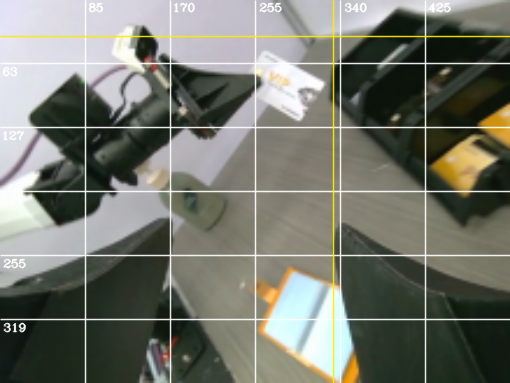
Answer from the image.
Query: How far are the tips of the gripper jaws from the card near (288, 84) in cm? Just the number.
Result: 25.6
